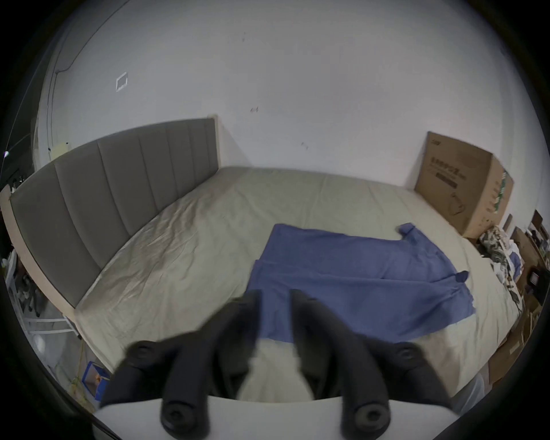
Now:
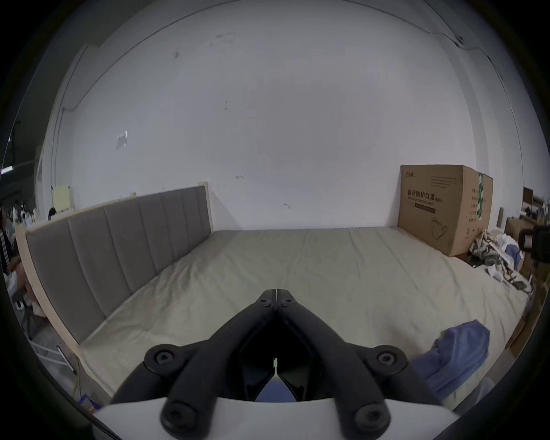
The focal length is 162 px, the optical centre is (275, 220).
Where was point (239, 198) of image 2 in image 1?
[252, 133]
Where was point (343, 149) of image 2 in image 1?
[373, 97]
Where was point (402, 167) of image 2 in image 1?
[429, 133]
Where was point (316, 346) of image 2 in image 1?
on the gripper
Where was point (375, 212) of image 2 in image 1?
[395, 170]
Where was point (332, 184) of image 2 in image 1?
[356, 131]
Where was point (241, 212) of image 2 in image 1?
[253, 148]
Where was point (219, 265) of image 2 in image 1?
[228, 202]
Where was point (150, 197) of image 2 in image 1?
[153, 127]
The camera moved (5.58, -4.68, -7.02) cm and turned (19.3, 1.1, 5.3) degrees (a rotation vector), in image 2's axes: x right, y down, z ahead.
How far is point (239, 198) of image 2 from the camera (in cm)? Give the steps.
Match in image 1: (252, 133)
Lens distortion: too large to triangulate
Depth by eye ≈ 116.9 cm
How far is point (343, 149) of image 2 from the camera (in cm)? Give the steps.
Match in image 1: (373, 97)
Lens distortion: too large to triangulate
Depth by eye ≈ 100.2 cm
